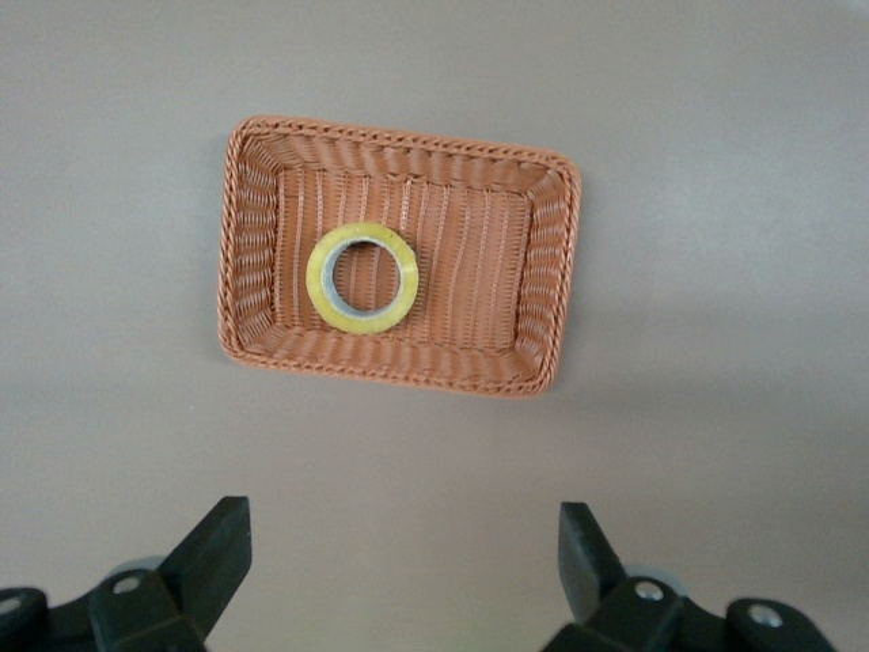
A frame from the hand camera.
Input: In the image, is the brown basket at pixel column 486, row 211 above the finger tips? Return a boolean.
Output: true
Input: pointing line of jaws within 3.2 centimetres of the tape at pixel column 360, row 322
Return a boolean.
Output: false
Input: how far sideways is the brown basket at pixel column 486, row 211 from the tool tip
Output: right by 6.1 centimetres
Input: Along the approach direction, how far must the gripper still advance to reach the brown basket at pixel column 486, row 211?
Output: 41.6 centimetres
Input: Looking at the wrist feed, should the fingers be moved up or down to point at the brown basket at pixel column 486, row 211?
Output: up
